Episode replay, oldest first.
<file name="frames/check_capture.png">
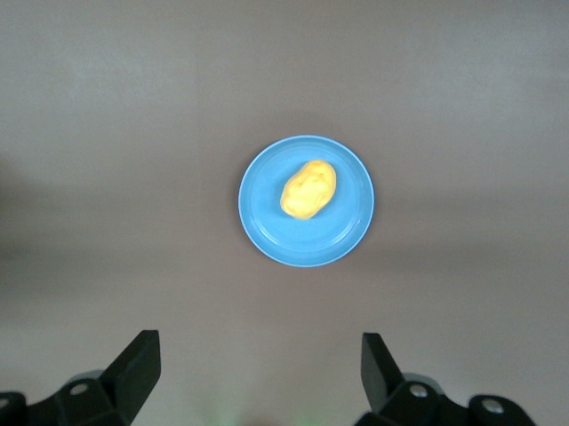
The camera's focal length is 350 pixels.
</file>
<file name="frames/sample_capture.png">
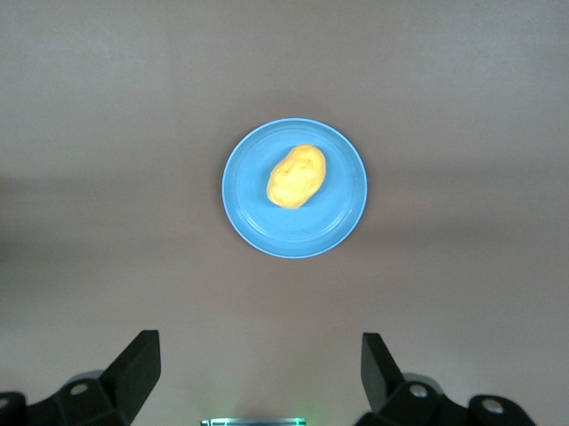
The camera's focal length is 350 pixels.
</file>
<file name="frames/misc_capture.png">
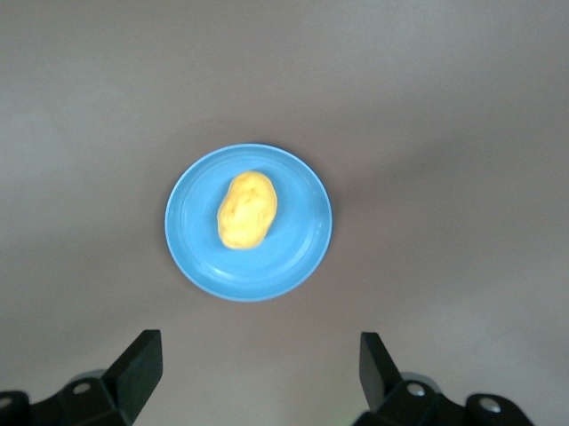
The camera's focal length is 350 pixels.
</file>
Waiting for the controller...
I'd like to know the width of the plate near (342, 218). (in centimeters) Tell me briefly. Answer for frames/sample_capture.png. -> Somewhere near 20.4 centimetres.
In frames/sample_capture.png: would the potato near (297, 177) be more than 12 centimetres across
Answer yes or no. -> No.
